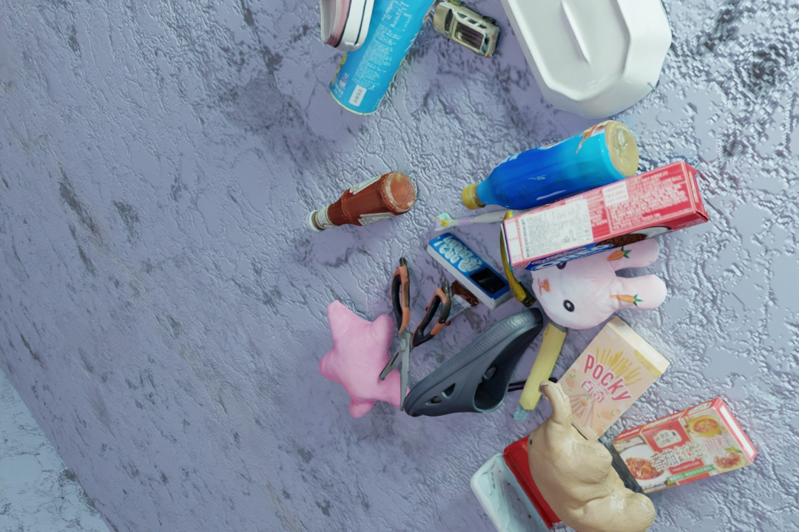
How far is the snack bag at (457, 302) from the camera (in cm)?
92.1
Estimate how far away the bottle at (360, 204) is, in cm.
96.7
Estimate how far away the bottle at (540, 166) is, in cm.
75.8
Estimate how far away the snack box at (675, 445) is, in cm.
78.9
